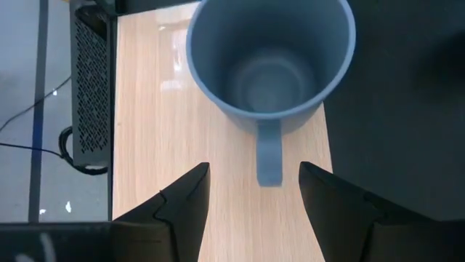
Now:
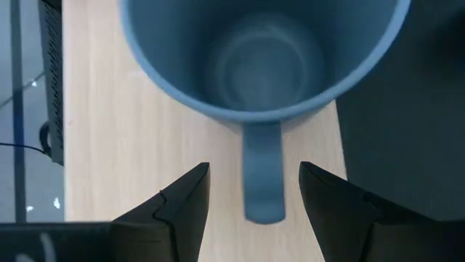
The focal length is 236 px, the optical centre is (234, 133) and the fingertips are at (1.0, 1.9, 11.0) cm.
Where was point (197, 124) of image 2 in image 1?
[219, 129]
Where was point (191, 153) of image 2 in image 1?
[214, 154]
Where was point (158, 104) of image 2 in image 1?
[189, 111]
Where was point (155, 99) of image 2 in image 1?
[187, 106]
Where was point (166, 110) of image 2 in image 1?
[195, 117]
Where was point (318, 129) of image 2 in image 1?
[311, 134]
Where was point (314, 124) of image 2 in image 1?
[308, 129]
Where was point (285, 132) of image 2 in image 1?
[285, 133]
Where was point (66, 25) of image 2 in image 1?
[119, 41]
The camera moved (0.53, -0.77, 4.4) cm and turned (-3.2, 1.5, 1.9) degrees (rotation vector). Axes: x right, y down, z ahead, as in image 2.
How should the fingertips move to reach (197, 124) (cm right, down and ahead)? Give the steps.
In image 1: (219, 129)
Lens distortion: small
With the camera's turn undone = (219, 129) rotated by (3.2, -1.5, -1.9) degrees = (212, 116)
Parallax in x = 212 − 197 = 15 px
Pixels from centre = 212 − 234 = -22 px
Depth = (focal length × move right − pixels from centre × move ahead) / parallax = (236 × 0.53 − (-22) × 4.4) / 15 = (125.08 − (-96.8)) / 15 = 221.88 / 15 = 14.8 cm
Right of the camera = (x − centre x) × depth / focal length = (197 − 234) × 14.8 / 236 = -2.3 cm
Down from the camera = (y − centre y) × depth / focal length = (124 − 133) × 14.8 / 236 = -0.6 cm
From the fingertips = (right, down, depth) − fingertips = (-2.3, -0.6, 14.8) − (1.0, 1.9, 11.0) = (-3.3, -2.5, 3.8) cm
If I closed now, would that point be between the fingertips? no
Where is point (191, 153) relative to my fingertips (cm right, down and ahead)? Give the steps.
In image 1: (214, 154)
Lens distortion: small
With the camera's turn undone = (214, 154) rotated by (3.2, -1.5, -1.9) degrees = (208, 142)
Parallax in x = 208 − 191 = 17 px
Pixels from centre = 208 − 234 = -26 px
Depth = (focal length × move right − pixels from centre × move ahead) / parallax = (236 × 0.53 − (-26) × 4.4) / 17 = (125.08 − (-114.4)) / 17 = 239.48 / 17 = 14.1 cm
Right of the camera = (x − centre x) × depth / focal length = (191 − 234) × 14.1 / 236 = -2.6 cm
Down from the camera = (y − centre y) × depth / focal length = (153 − 133) × 14.1 / 236 = 1.2 cm
From the fingertips = (right, down, depth) − fingertips = (-2.6, 1.2, 14.1) − (1.0, 1.9, 11.0) = (-3.6, -0.7, 3.1) cm
If I closed now, would that point be between the fingertips? no
